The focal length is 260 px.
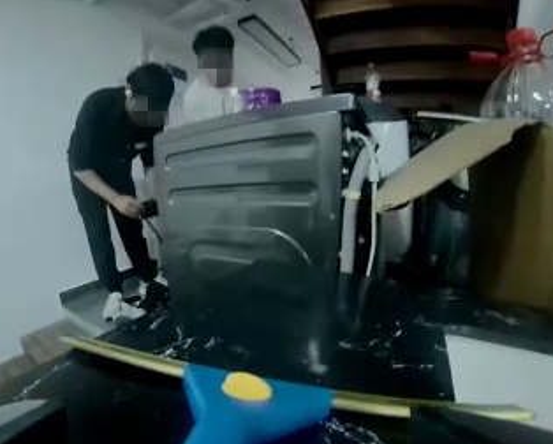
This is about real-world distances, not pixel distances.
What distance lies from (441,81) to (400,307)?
7.198 feet

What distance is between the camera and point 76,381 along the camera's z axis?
134 mm

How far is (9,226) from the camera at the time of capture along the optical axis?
1106mm

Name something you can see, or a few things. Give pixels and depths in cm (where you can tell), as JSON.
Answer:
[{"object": "metal appliance", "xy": [250, 244], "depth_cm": 61.2}, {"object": "red-capped bottle", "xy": [525, 76]}]

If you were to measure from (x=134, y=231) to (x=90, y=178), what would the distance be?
1.545 ft

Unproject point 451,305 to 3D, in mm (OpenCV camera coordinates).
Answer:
(217, 92, 295)

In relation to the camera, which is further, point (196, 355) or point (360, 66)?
point (360, 66)

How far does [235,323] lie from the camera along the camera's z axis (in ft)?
0.797

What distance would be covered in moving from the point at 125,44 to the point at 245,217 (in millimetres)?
2203

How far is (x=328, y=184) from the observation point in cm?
52.6

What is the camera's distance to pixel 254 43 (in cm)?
306.2

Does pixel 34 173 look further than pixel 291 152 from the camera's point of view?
Yes

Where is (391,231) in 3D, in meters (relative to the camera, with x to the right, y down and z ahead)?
(0.536, 0.033, 1.233)

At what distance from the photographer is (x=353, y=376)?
0.560ft

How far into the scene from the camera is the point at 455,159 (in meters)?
0.348

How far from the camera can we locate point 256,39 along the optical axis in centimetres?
266.8

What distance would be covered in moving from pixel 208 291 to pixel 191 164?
1.410 feet

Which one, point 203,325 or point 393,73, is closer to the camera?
point 203,325
